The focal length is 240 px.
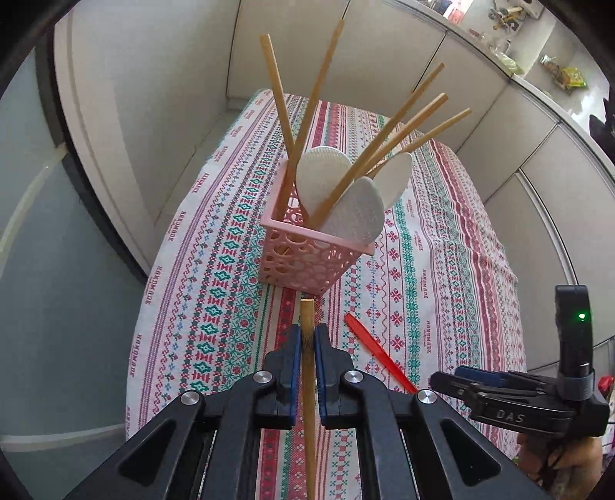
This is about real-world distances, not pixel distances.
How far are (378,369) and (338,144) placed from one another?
14.93 inches

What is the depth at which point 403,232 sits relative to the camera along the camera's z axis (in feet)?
1.06

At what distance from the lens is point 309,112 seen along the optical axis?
14.4 cm

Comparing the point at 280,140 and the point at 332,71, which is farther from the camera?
the point at 332,71

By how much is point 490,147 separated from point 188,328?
1.30m

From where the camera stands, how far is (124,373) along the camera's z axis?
0.28m

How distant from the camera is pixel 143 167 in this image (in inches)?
16.71

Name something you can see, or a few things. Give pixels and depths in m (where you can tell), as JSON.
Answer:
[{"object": "worktop", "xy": [441, 277], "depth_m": 0.308}, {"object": "wooden stick", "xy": [307, 369]}, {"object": "pink basket", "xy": [307, 265], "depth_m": 0.192}]

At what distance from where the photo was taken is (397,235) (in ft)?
1.04

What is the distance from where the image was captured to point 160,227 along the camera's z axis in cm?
57.3

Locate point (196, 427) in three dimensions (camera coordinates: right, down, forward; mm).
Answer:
(-32, 45, 51)

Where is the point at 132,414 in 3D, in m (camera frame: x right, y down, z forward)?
(-0.160, 0.131, 0.140)

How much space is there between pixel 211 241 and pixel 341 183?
0.498ft

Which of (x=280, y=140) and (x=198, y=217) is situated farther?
(x=280, y=140)

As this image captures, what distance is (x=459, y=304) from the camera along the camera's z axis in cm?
29.7

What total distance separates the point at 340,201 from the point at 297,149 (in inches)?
2.06

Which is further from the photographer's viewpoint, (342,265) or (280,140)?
(280,140)

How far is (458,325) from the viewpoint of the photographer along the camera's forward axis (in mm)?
280
